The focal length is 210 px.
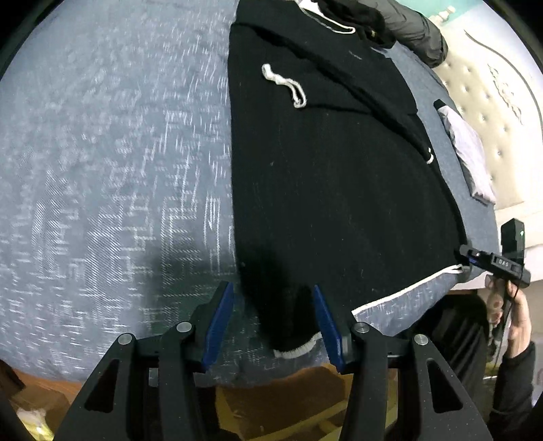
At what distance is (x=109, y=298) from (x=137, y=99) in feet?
0.531

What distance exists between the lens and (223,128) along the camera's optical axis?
6.11 inches

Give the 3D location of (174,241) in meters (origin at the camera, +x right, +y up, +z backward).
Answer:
(-0.064, -0.006, -0.125)

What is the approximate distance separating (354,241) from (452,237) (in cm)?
25.3

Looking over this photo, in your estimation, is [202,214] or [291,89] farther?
[291,89]

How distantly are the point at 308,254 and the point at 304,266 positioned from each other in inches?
0.40

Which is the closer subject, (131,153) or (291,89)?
(131,153)

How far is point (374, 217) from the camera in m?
0.196

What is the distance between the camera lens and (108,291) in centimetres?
10.1

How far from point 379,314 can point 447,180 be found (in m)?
0.386

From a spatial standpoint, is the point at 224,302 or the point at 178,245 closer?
the point at 224,302

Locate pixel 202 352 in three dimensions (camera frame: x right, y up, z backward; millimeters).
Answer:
(-26, -44, -64)

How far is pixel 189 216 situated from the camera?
0.132 m

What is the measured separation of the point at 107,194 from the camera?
0.110 meters

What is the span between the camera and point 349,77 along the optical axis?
0.728ft

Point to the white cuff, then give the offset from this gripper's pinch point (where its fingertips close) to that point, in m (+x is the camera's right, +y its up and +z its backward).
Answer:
(280, 80), offset (0.008, 0.190, -0.044)

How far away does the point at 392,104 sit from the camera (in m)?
0.264

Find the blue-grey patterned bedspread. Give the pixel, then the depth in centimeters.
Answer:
(101, 169), 11.0 centimeters

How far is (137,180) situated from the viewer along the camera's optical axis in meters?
0.121
